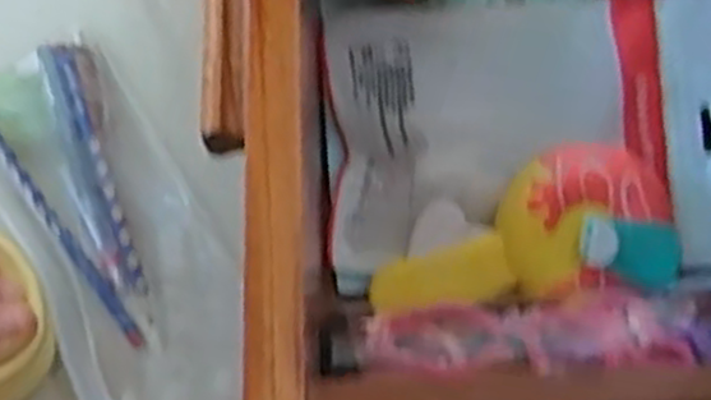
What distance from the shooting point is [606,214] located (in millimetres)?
401

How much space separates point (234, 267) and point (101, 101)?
0.368 feet

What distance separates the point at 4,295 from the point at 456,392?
0.228 meters

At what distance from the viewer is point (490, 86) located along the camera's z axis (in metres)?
0.427

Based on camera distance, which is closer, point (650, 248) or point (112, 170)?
point (650, 248)

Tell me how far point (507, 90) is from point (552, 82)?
19mm

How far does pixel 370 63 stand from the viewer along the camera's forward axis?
44.1cm

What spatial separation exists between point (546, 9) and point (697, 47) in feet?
0.230

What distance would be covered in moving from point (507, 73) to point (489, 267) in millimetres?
87

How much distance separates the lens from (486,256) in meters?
0.410

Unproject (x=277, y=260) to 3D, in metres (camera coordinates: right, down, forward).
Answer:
(-0.025, 0.019, 0.309)

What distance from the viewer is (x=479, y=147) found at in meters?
0.419

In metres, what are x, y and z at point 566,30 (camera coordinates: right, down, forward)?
(0.094, -0.075, 0.430)

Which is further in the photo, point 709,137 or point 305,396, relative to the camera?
point 709,137

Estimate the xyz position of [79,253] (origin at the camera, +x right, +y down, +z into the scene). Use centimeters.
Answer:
(-13.3, 2.6, 46.0)

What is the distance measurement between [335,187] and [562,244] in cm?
10.6

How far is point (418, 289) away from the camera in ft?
1.354

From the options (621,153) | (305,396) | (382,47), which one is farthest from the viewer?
(382,47)

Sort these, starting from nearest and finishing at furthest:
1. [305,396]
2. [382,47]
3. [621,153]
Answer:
[305,396], [621,153], [382,47]

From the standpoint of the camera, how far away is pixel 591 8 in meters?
0.437

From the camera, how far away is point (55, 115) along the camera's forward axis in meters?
0.476

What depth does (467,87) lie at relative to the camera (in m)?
0.428
